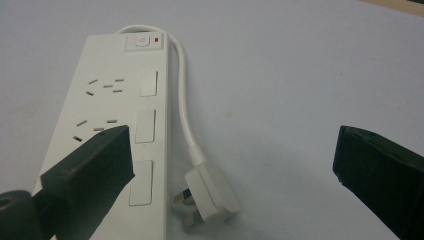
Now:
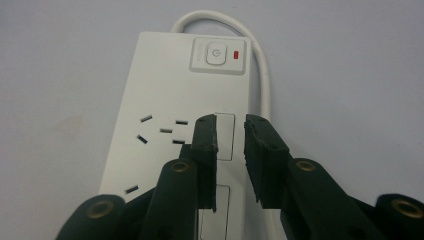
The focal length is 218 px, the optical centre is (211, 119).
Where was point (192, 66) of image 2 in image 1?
[126, 49]
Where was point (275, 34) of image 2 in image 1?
[188, 34]
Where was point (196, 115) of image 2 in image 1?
[129, 74]
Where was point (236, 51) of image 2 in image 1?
[156, 38]
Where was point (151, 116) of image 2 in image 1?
[97, 79]
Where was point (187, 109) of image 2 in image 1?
[123, 72]
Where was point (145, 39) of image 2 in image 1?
[92, 39]
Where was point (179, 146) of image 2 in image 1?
[117, 93]
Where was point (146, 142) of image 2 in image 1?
[93, 95]
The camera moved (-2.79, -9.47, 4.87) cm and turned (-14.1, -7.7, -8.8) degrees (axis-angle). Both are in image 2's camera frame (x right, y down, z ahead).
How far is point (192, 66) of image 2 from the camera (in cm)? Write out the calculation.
Match in image 1: (126, 49)
Lens distortion: small
Corrected for the turn = (126, 49) rotated by (14.1, 7.7, 8.8) degrees = (167, -24)
Disparity in y = -24 - 66 = -90 px
Pixels from centre = -24 - 119 = -143 px
Depth = (focal length * move down - pixels from centre * move ahead) / disparity = (218 * (-9.47) - (-143) * 4.87) / (-90) = (-2064.46 - (-696.41)) / (-90) = -1368.05 / (-90) = 15.2 cm
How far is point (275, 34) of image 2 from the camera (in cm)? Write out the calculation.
Match in image 1: (188, 34)
Lens distortion: small
Corrected for the turn = (188, 34) rotated by (14.1, 7.7, 8.8) degrees = (236, -36)
Disparity in y = -36 - 34 = -70 px
Pixels from centre = -36 - 119 = -155 px
Depth = (focal length * move down - pixels from centre * move ahead) / disparity = (218 * (-9.47) - (-155) * 4.87) / (-70) = (-2064.46 - (-754.85)) / (-70) = -1309.61 / (-70) = 18.7 cm
